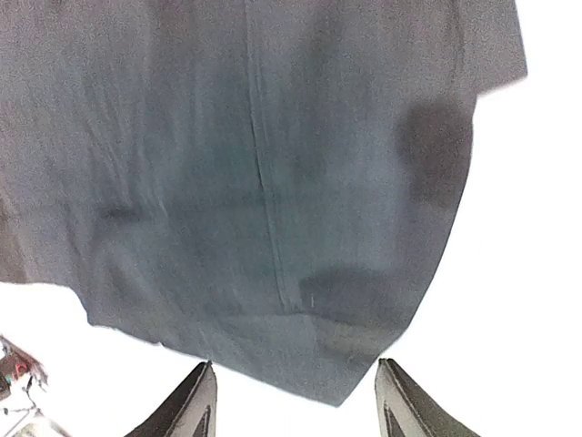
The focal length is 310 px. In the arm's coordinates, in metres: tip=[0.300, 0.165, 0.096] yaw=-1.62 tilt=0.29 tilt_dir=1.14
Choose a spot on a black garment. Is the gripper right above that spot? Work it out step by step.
Black garment: pixel (237, 172)
Spot straight below the gripper: (334, 263)
Error right in the picture ≈ -0.054 m
Error up in the picture ≈ 0.050 m
Picture right, in the arm's axes = (cos(yaw), sin(yaw)) = (cos(-1.62), sin(-1.62)) = (-0.049, -0.999)
Picture up, in the arm's axes = (-sin(yaw), cos(yaw)) = (0.999, -0.049)
Move = error right × picture right + error up × picture up = -0.054 × (-0.049, -0.999) + 0.050 × (0.999, -0.049) = (0.053, 0.051) m
Goal = tip + move = (0.300, 0.165) + (0.053, 0.051) = (0.353, 0.216) m
Distance to move = √(0.053² + 0.051²) = 0.074 m
Lined up (within 0.02 m)? 0.074 ≥ 0.02, so no
